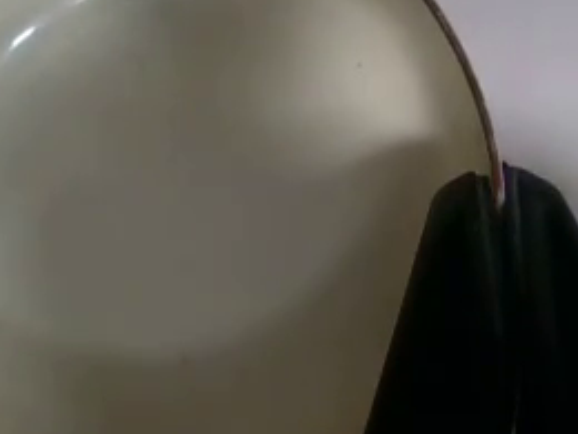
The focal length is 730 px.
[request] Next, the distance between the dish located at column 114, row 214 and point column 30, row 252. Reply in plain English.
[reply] I get 2.2 centimetres.
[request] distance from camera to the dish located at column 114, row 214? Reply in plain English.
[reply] It's about 18.6 centimetres away.
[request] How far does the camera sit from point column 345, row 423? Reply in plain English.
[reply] About 16.4 centimetres from the camera.
